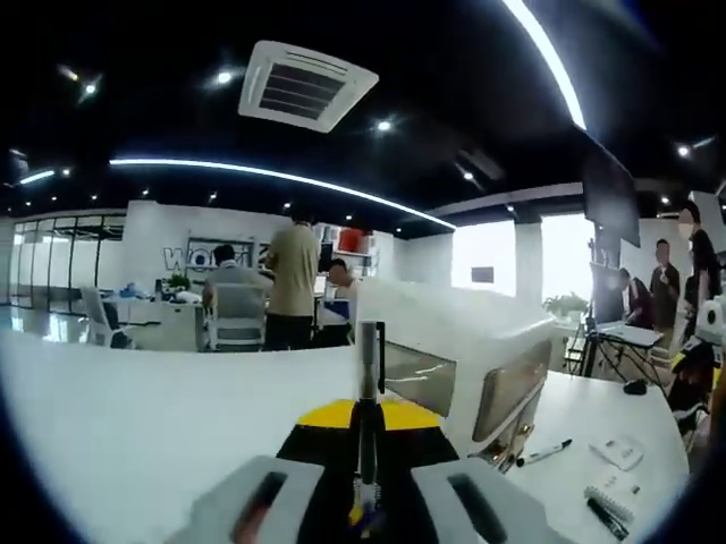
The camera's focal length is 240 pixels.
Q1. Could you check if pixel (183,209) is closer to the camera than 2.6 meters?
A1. no

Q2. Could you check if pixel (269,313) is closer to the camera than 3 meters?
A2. yes

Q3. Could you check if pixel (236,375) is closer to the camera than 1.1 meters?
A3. yes

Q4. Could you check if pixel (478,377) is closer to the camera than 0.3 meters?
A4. yes

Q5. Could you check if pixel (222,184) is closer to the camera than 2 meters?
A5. no

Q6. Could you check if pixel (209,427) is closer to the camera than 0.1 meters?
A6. no

